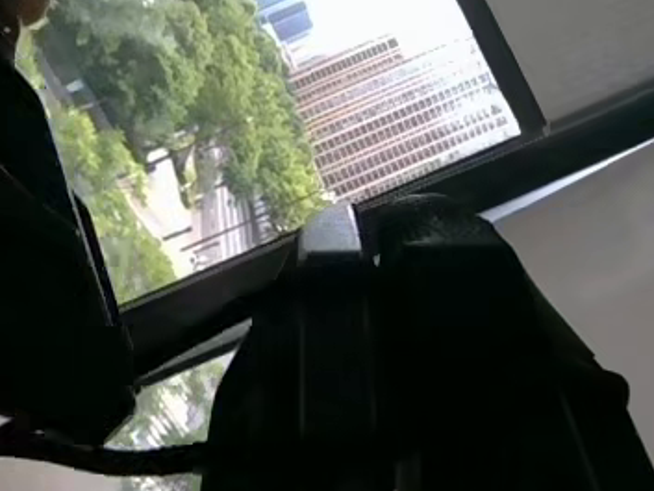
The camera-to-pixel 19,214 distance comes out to 8.3 centimeters.
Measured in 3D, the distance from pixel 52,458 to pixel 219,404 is 3.7 centimeters.
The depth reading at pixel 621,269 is 65.6 centimeters.
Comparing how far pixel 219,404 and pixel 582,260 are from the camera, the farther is pixel 582,260.
